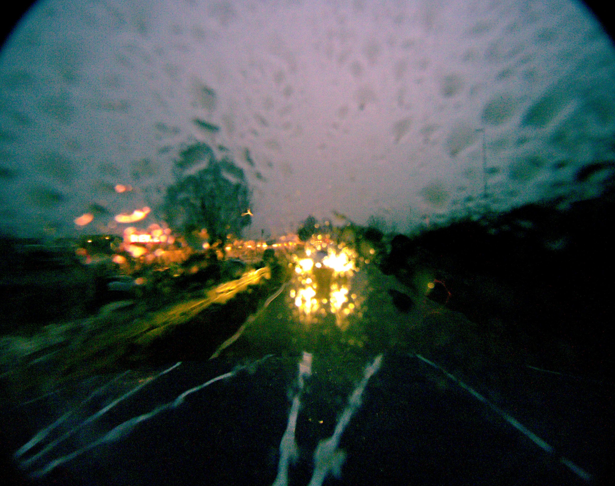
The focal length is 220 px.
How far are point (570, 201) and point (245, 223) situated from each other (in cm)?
975

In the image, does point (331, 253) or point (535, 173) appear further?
point (331, 253)

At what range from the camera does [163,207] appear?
973cm

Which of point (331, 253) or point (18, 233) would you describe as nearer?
point (331, 253)

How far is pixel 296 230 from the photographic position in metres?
35.0

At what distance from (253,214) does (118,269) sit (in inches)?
1487

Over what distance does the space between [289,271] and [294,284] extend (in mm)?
4382

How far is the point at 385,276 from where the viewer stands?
9718 mm

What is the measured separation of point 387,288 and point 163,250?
47.0 meters

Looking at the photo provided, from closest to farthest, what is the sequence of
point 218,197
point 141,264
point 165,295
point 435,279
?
point 435,279 → point 218,197 → point 165,295 → point 141,264

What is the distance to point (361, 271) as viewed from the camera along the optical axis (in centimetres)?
1238

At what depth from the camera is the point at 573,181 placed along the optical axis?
2.45 metres

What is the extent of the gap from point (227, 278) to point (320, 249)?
17.8 m

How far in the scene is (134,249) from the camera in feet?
124

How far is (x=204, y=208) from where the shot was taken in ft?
30.6

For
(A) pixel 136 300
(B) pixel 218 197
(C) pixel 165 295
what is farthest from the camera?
(C) pixel 165 295

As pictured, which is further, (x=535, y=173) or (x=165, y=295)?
(x=165, y=295)

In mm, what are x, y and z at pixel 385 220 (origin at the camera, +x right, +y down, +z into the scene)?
(6134, -2034, 17323)

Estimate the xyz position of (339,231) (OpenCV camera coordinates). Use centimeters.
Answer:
(661, -304, 4592)

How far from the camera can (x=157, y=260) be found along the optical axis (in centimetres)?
4048

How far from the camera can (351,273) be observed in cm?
1167

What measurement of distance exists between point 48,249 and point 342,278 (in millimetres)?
40595

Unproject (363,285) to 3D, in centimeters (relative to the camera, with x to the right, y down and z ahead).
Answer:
(214, 156, 843)
